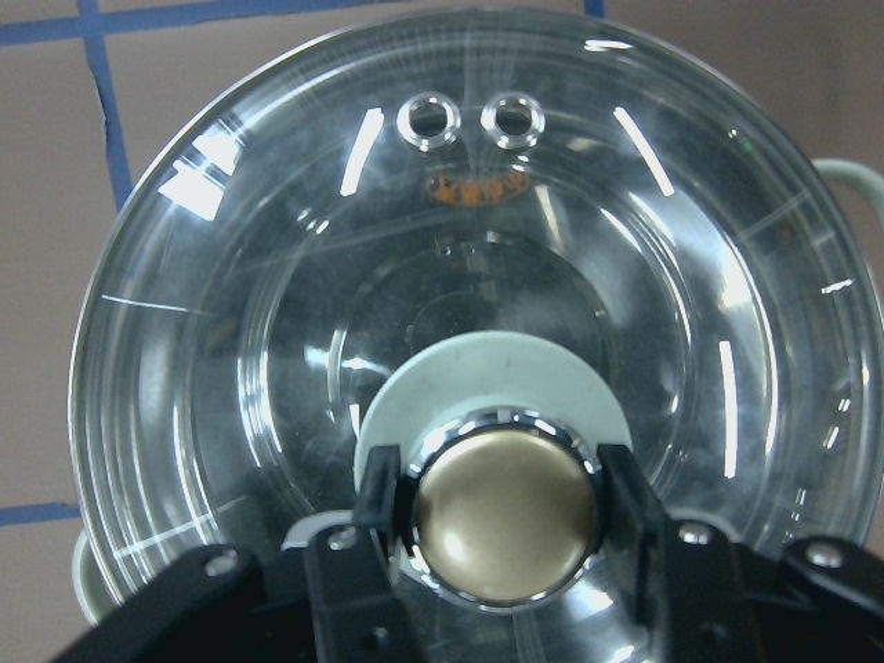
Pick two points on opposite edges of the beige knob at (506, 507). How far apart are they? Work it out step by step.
Physical size ≈ 3.5 cm
Endpoints: (506, 430), (506, 602)
Size in pixels = 602 − 430 = 172 px
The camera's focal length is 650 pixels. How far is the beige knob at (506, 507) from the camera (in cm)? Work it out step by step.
Depth = focal length × physical size ÷ size in pixels = 650 × 3.5 ÷ 172 = 13.2 cm
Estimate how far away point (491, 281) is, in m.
0.247
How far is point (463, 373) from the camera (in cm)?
14.9
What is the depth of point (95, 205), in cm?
30.9
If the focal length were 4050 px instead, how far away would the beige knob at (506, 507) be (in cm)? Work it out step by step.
Depth = focal length × physical size ÷ size in pixels = 4050 × 3.5 ÷ 172 = 82.4 cm
